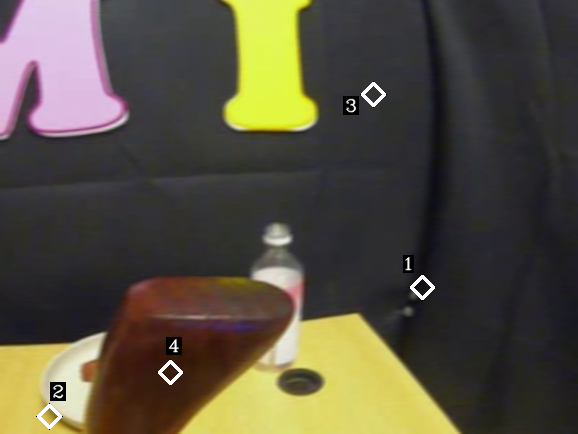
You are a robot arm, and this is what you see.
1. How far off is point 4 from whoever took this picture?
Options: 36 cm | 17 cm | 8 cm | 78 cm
8 cm
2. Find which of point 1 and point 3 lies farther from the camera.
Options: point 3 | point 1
point 1
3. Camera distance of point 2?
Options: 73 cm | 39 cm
39 cm
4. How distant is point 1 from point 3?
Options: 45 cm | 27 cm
45 cm
